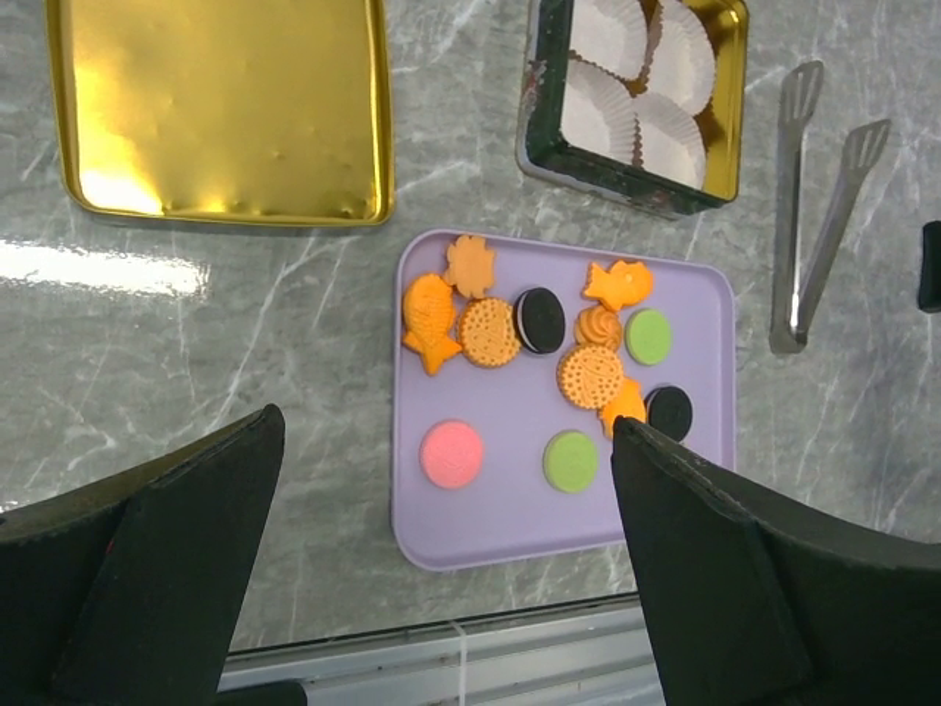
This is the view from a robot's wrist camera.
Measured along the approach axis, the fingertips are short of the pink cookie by 113 mm.
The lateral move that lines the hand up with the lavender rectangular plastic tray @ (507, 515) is 32 mm right.
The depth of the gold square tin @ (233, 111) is 328 mm.
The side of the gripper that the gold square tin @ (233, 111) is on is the left.
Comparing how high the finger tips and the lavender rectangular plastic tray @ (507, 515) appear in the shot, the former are higher.
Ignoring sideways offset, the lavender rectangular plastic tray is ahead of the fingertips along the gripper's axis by 89 mm.
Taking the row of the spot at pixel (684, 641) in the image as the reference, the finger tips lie above it.
